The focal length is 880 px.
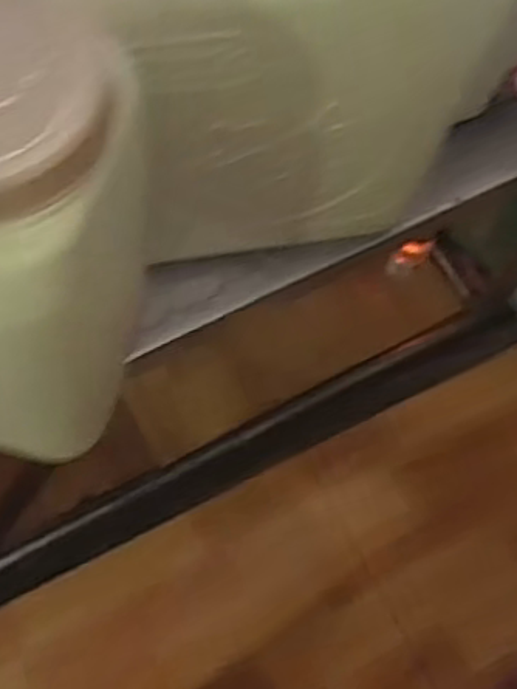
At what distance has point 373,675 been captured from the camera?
127.2cm

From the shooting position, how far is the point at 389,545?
53.50 inches

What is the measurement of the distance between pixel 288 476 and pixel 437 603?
10.85 inches

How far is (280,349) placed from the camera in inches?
56.55

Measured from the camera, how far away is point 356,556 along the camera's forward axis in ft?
4.397

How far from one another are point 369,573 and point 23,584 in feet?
1.647

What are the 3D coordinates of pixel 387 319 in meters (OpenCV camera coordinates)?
(0.216, -0.044, 1.511)

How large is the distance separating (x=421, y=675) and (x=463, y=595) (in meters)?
0.140

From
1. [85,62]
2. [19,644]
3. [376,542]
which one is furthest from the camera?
[376,542]

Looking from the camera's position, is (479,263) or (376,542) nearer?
(376,542)

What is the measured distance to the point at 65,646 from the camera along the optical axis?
1230 millimetres

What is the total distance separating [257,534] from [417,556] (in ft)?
0.790

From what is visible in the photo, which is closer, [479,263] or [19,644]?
[19,644]

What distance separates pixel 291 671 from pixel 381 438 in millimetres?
358

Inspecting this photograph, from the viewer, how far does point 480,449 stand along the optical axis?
1.411 m

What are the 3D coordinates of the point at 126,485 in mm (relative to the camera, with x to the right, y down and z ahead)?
(-202, 212, 1358)

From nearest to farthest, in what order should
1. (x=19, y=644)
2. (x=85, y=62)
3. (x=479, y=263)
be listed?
(x=85, y=62)
(x=19, y=644)
(x=479, y=263)

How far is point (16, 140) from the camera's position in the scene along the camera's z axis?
365mm

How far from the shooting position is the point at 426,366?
1.581 m

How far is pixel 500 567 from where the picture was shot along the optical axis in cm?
138.3

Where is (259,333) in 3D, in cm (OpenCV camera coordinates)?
(0.1, -1.8, 141.5)

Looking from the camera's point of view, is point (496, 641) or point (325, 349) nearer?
point (496, 641)

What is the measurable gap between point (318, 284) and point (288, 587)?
18.28 inches
